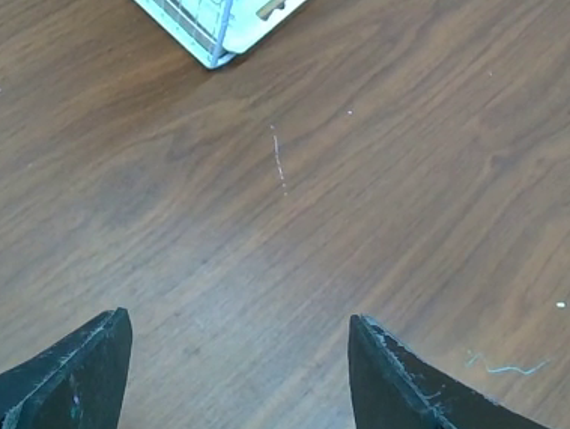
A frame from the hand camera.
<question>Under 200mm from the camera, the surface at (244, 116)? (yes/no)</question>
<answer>no</answer>
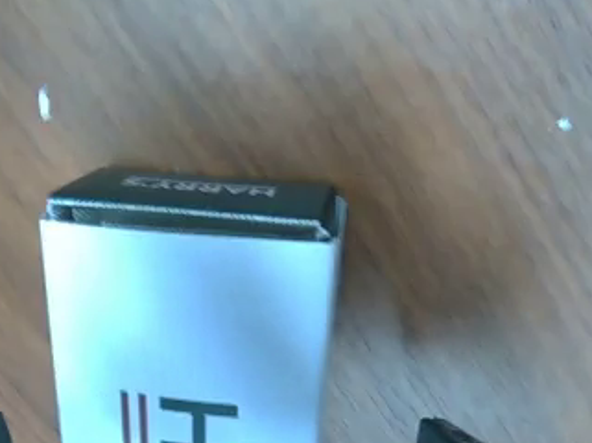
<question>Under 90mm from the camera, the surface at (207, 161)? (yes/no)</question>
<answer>no</answer>
